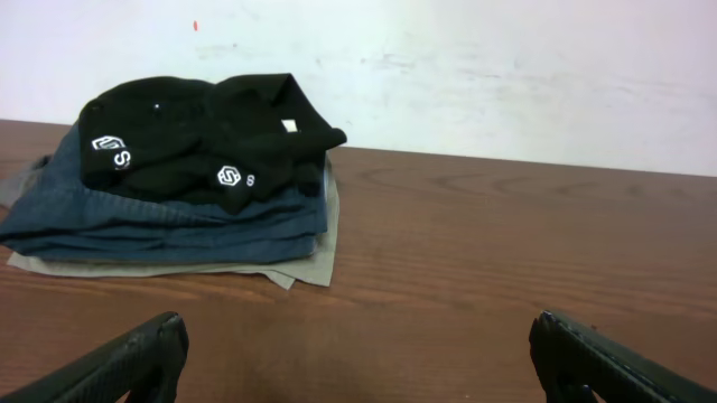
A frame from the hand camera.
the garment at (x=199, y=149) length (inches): 9.3
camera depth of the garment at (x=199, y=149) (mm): 310
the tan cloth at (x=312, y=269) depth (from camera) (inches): 13.5
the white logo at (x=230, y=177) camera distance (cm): 31.1
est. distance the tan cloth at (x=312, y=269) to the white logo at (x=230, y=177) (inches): 4.4
